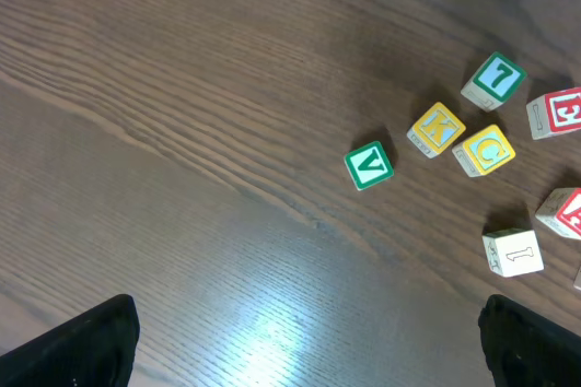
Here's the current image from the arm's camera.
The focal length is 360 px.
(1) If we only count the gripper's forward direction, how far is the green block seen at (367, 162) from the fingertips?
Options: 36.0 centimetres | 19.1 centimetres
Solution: 19.1 centimetres
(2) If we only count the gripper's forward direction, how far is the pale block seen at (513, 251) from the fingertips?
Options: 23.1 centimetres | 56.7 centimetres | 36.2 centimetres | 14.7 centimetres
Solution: 14.7 centimetres
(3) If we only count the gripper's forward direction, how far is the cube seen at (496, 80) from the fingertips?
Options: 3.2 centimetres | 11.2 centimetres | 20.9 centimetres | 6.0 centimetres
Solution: 20.9 centimetres
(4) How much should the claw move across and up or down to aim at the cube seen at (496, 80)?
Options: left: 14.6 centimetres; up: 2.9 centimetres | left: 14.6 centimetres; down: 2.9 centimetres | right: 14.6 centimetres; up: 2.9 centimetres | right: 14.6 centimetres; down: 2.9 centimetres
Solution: right: 14.6 centimetres; up: 2.9 centimetres
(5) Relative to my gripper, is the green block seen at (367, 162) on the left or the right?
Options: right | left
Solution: right
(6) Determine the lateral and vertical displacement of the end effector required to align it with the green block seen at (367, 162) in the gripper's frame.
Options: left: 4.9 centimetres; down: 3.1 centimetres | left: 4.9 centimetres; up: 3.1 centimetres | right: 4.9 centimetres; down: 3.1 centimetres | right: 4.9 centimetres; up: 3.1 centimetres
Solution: right: 4.9 centimetres; down: 3.1 centimetres
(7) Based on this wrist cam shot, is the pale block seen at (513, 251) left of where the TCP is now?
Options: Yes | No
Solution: No
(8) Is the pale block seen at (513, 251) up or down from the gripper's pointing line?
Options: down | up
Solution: down
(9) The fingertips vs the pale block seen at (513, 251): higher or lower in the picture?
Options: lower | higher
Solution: lower
